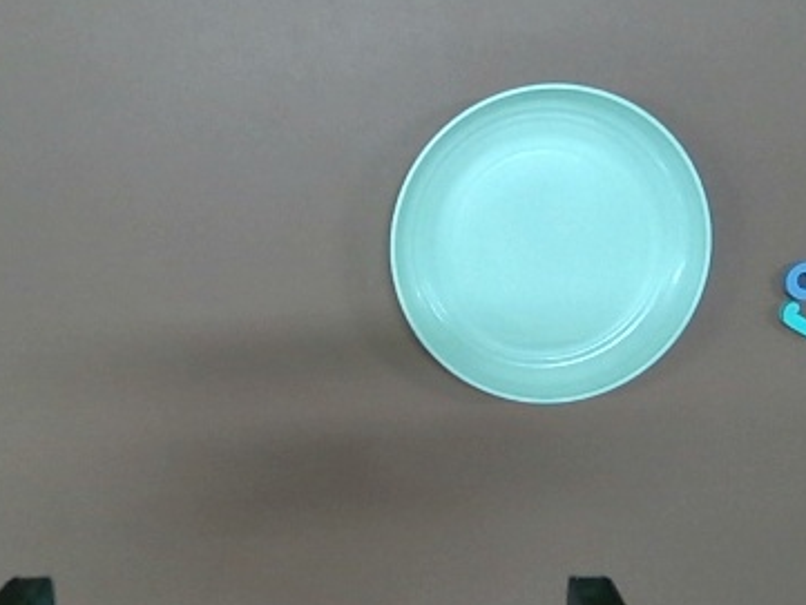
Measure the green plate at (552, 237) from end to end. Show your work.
Real size ≈ 19.6 cm
Opposite edges: (437, 358), (665, 129)
Size in pixels = √((665 − 437)² + (358 − 129)²) = 323 px
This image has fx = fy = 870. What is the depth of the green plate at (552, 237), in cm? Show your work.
Depth = focal length × real size / size in pixels = 870 × 19.6 / 323 = 52.8 cm
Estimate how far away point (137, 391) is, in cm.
56.7
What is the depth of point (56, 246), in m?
0.553
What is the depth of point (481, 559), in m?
0.586
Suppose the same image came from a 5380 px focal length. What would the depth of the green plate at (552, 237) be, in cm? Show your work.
Depth = focal length × real size / size in pixels = 5380 × 19.6 / 323 = 326.5 cm
